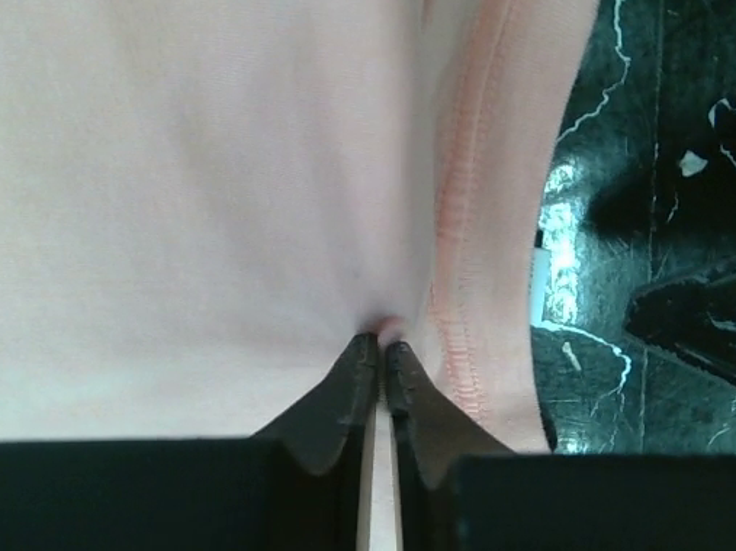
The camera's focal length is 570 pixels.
The distance between the lens and the spot at [643, 86] is 5.4 inches.
In the real scene, the spot at [627, 342] and the spot at [529, 100] are separated by 3.2 inches, point to point.
Of the spot at [627, 342] and the spot at [529, 100], the camera is closer to the spot at [529, 100].
Looking through the camera, the spot at [491, 384] is about 6.9 inches away.
Seen from the camera, the spot at [729, 67] lies at a depth of 5.2 inches.
